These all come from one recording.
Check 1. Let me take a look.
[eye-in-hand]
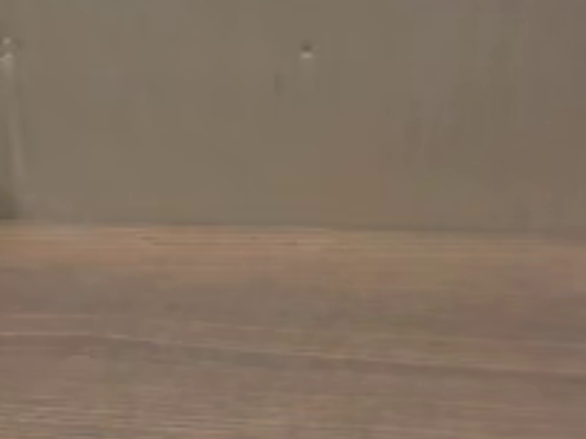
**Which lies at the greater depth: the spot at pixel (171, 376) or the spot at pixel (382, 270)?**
spot at pixel (382, 270)

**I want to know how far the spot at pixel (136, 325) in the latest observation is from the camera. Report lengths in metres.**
0.513

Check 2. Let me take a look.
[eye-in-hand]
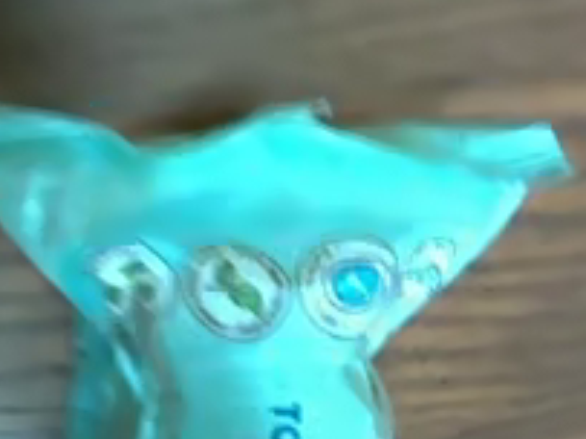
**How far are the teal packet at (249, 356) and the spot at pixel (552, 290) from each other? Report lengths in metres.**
0.097

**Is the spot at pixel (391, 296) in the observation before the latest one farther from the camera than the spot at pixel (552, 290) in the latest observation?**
yes

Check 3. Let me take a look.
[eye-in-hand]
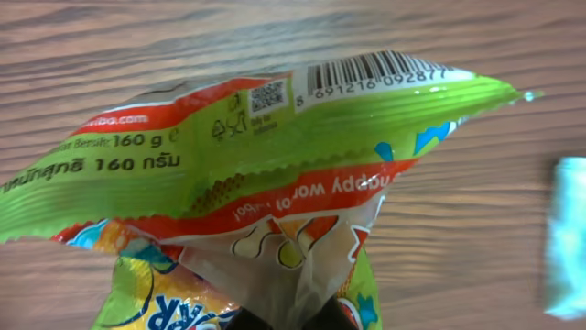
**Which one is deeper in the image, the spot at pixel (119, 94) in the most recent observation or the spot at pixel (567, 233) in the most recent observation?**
spot at pixel (567, 233) in the most recent observation

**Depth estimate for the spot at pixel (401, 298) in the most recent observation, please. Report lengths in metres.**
0.224

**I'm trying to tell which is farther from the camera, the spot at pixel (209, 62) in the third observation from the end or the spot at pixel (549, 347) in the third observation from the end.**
spot at pixel (209, 62) in the third observation from the end

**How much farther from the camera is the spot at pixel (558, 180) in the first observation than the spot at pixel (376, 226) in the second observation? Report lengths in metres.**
0.511

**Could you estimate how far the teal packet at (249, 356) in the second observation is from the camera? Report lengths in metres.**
0.124

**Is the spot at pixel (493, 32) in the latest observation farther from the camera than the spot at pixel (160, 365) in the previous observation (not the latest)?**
yes

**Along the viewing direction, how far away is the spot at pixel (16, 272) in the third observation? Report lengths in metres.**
0.190

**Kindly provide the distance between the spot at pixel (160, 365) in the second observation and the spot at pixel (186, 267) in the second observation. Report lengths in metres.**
0.014

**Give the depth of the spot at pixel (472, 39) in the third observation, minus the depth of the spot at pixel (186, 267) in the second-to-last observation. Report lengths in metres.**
0.075

